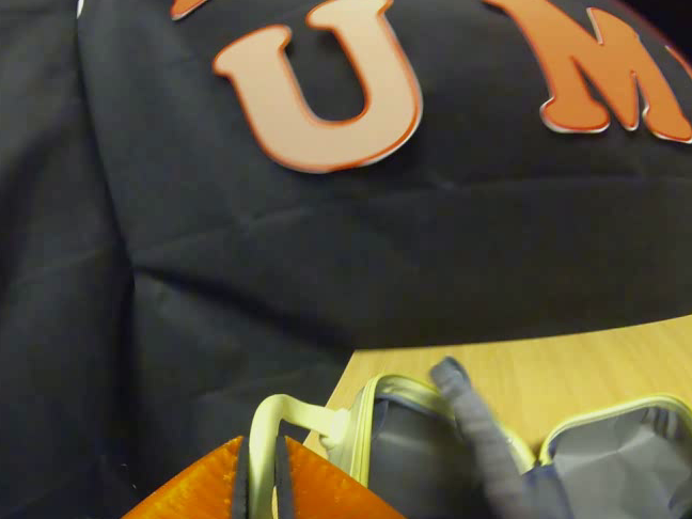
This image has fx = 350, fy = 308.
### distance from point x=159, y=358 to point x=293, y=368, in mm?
321 millimeters

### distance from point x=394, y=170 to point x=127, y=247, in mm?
591 millimeters

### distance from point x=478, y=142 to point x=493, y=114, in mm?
62 millimeters

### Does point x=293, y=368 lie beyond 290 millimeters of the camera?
yes

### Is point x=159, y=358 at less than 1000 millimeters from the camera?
yes

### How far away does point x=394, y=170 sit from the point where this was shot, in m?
0.531 meters

